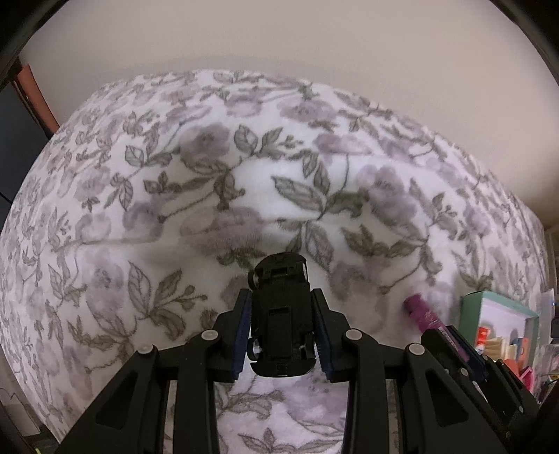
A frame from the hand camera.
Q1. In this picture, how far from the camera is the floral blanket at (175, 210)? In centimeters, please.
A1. 18.8 cm.

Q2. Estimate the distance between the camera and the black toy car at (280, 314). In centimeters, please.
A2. 11.0 cm.

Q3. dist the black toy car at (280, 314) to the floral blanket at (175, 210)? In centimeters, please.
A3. 14.5 cm.

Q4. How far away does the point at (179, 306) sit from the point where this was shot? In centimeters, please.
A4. 15.6 cm.

